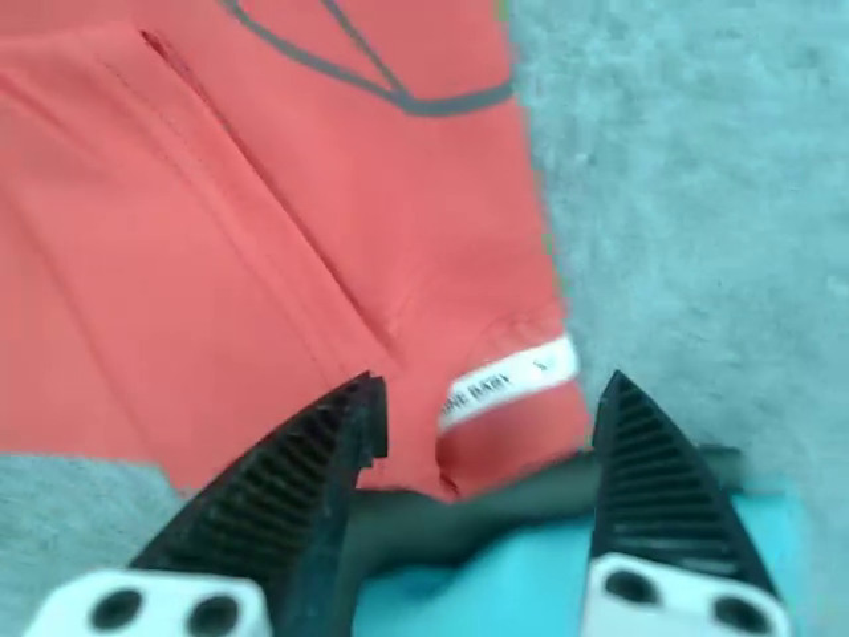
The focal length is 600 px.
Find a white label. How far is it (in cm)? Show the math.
Location: (511, 381)
Opposite edges: (444, 406), (577, 353)
Apparent span = sqrt((577 - 444)^2 + (406 - 353)^2) = 143 px
Real span ≈ 4.3 cm
Distance = focal length * real span / apparent span = 600 * 4.3 / 143 = 18.0 cm
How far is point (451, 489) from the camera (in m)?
0.19
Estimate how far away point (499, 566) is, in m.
0.18
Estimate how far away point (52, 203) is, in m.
0.16
